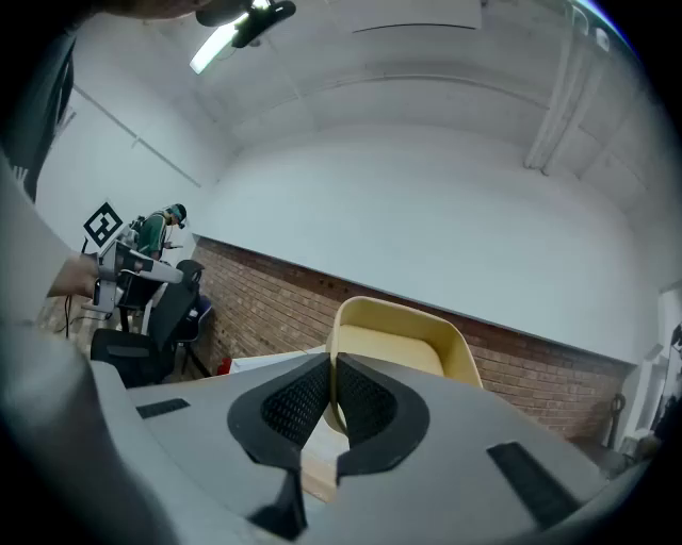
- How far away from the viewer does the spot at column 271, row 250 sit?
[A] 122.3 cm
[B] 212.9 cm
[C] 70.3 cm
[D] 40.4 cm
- [A] 122.3 cm
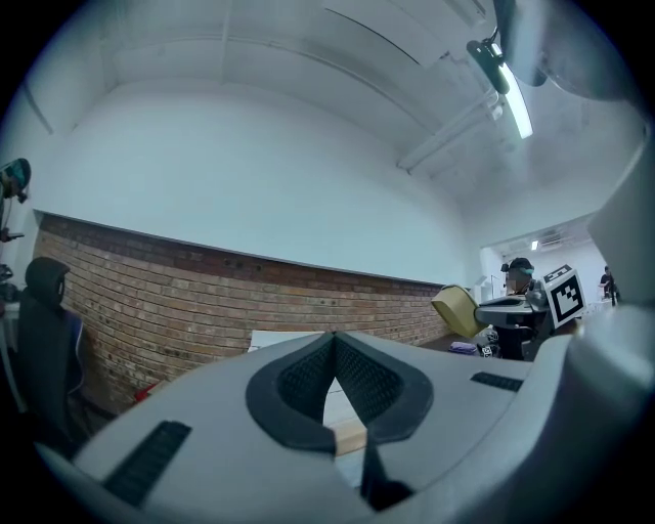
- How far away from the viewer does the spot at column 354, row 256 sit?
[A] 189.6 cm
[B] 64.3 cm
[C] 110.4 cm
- [C] 110.4 cm
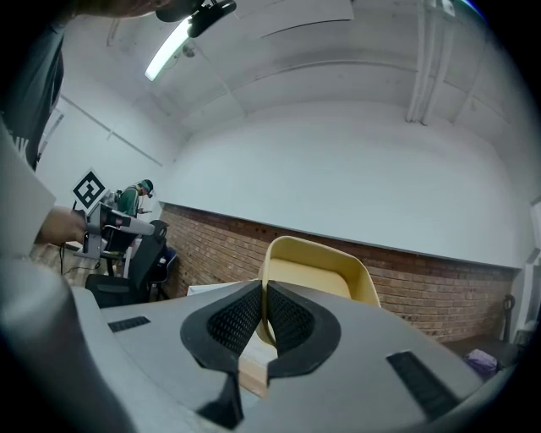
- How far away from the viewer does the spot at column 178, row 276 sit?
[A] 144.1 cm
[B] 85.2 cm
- [A] 144.1 cm
